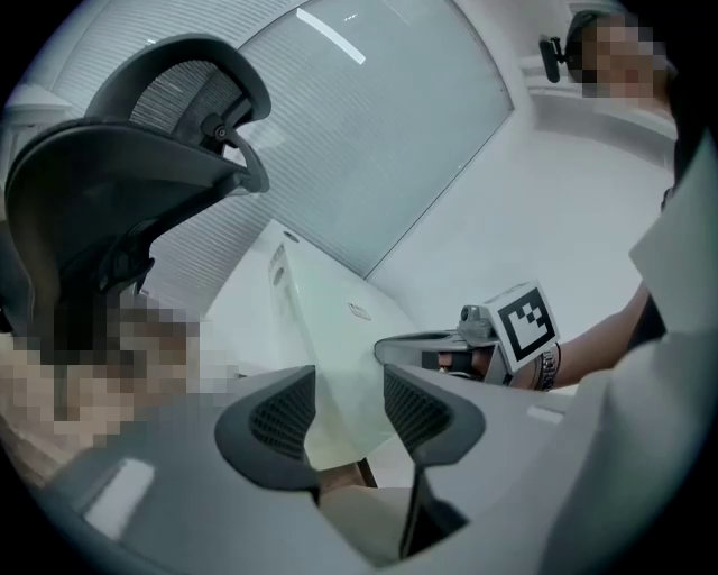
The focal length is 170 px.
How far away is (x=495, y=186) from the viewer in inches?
27.47

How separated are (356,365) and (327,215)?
2.106 ft

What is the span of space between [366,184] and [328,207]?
189 mm

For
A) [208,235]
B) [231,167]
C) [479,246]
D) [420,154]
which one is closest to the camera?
[231,167]

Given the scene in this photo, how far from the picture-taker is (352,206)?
2.267 feet

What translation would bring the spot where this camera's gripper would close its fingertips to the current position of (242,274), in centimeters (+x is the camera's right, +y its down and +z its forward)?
(-19.4, -7.1, 13.4)

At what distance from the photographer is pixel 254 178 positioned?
0.660 feet

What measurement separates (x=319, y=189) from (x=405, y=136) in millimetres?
446

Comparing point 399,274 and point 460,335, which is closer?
point 460,335

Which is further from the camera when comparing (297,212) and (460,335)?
(297,212)

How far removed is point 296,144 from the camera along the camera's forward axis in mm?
481

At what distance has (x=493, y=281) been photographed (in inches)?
28.40

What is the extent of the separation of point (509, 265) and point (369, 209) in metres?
0.76

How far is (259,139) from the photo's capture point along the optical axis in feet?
1.40

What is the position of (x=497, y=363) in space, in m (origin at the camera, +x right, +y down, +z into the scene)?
(0.125, 0.070, 0.118)

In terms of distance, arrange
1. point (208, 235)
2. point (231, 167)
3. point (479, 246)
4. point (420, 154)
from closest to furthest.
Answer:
1. point (231, 167)
2. point (208, 235)
3. point (420, 154)
4. point (479, 246)

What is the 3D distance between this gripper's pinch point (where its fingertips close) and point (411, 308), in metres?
0.85

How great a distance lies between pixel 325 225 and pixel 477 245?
75.9 centimetres

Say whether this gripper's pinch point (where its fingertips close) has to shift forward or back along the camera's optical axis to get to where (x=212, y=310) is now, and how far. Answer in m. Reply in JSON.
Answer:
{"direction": "forward", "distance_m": 0.048}

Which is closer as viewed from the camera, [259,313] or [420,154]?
[259,313]

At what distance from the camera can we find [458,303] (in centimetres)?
79.2

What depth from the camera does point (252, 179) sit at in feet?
0.66

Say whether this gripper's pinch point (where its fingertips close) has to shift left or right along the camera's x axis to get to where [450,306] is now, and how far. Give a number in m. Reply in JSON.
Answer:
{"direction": "right", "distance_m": 0.473}

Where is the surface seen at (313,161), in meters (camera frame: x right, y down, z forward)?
(-0.163, -0.463, 0.537)

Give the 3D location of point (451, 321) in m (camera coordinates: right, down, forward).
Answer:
(0.487, 0.189, 0.799)

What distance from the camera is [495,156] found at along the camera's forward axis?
0.68 m

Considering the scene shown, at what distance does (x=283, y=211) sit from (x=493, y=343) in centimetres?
71.8
